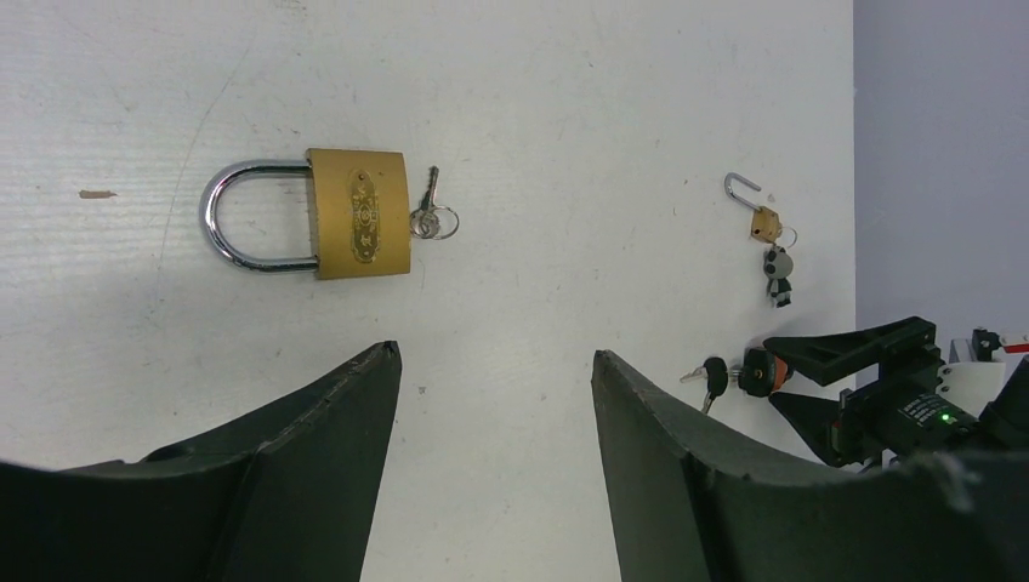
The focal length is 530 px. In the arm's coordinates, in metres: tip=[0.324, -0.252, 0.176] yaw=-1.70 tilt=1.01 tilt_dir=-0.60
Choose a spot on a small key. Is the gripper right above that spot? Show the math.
Small key: at (428, 210)
Going straight down, the gripper lands at: (326, 319)
Error right in the picture ≈ 0.058 m
Error up in the picture ≈ 0.063 m
Picture right, in the arm's axes = (cos(yaw), sin(yaw)) = (cos(-1.70), sin(-1.70)) = (-0.129, -0.992)
Picture up, in the arm's axes = (-sin(yaw), cos(yaw)) = (0.992, -0.129)
Move = error right × picture right + error up × picture up = 0.058 × (-0.129, -0.992) + 0.063 × (0.992, -0.129) = (0.055, -0.066) m
New position = tip + move = (0.324, -0.252) + (0.055, -0.066) = (0.379, -0.318) m
Length of the move = √(0.055² + (-0.066)²) = 0.086 m
Lined up (within 0.02 m)? 0.086 ≥ 0.02, so no
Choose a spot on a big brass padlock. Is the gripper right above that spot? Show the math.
Big brass padlock: at (354, 215)
Going straight down, the gripper lands at: (326, 319)
Error right in the picture ≈ 0.009 m
Error up in the picture ≈ 0.055 m
Picture right, in the arm's axes = (cos(yaw), sin(yaw)) = (cos(-1.70), sin(-1.70)) = (-0.129, -0.992)
Picture up, in the arm's axes = (-sin(yaw), cos(yaw)) = (0.992, -0.129)
Move = error right × picture right + error up × picture up = 0.009 × (-0.129, -0.992) + 0.055 × (0.992, -0.129) = (0.053, -0.016) m
New position = tip + move = (0.324, -0.252) + (0.053, -0.016) = (0.377, -0.268) m
Length of the move = √(0.053² + (-0.016)²) = 0.055 m
Lined up (within 0.02 m)? 0.055 ≥ 0.02, so no
